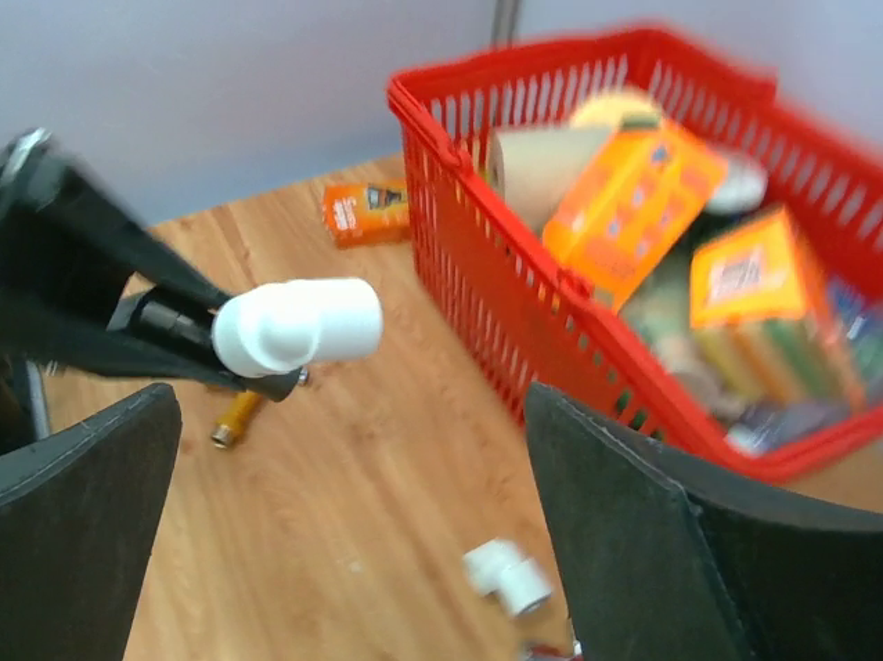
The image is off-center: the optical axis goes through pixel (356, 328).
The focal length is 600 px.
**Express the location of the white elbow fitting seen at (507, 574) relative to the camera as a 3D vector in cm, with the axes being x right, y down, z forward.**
(11.6, 18.9, 45.4)

